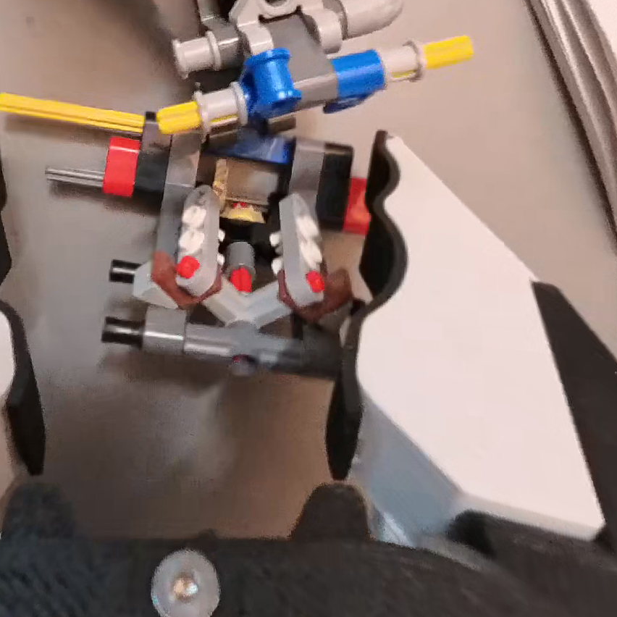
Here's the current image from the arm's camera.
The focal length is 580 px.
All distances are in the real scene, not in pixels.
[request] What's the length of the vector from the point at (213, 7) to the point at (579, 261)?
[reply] 5.4 in
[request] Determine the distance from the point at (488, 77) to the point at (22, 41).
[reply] 5.4 in
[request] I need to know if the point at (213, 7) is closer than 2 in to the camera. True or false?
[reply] False
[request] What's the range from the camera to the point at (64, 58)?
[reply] 5.6 in
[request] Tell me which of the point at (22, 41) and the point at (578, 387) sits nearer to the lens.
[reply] The point at (578, 387)
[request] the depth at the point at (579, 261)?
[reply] 7.7 in
